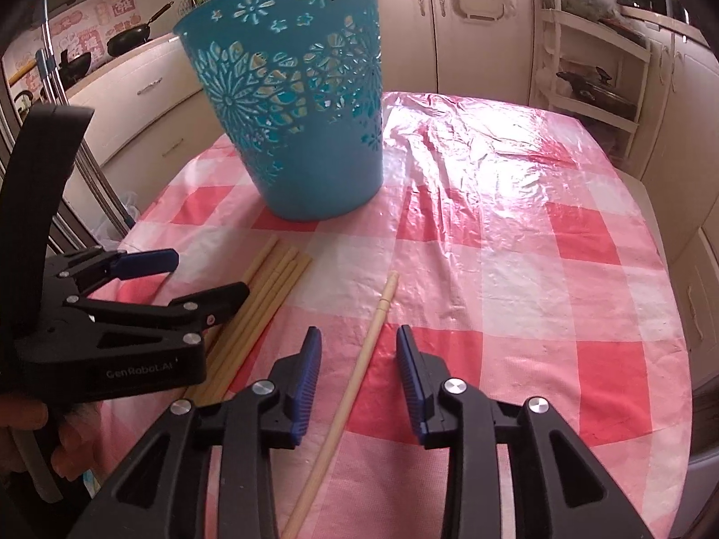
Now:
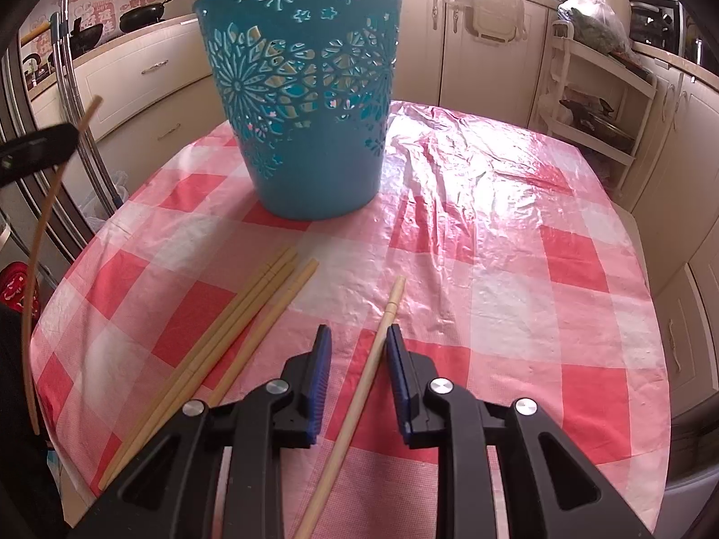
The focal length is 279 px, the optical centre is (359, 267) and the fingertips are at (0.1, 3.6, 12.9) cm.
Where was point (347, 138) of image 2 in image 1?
[342, 137]
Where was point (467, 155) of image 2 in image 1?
[467, 138]
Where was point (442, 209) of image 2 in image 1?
[446, 195]
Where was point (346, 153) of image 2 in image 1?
[343, 151]
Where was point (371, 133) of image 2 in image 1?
[366, 129]
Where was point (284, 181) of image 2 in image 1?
[287, 186]
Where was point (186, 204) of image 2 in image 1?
[197, 218]
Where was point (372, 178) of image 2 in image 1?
[373, 173]
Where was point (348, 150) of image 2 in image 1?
[345, 149]
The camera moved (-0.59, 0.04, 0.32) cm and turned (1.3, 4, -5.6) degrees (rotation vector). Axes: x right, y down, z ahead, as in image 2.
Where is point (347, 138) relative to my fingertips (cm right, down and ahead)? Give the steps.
Same point in image 1: (342, 137)
Lens distortion: too large to triangulate
Depth ≈ 14.4 cm
Right of the camera ≈ -0.7 cm
Down from the camera ≈ -7.2 cm
From the fingertips = (right, down, depth) − fingertips = (-0.7, -7.2, 14.4) − (0.1, 3.6, 12.9) = (-0.8, -10.8, 1.5) cm
Would the fingertips close on that exact spot? no
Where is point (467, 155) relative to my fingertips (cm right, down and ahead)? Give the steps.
Same point in image 1: (467, 138)
Lens distortion: too large to triangulate
Depth ≈ 24.2 cm
Right of the camera ≈ 10.6 cm
Down from the camera ≈ -11.0 cm
From the fingertips = (right, down, depth) − fingertips = (10.6, -11.0, 24.2) − (0.1, 3.6, 12.9) = (10.5, -14.6, 11.3) cm
Would the fingertips close on that exact spot? no
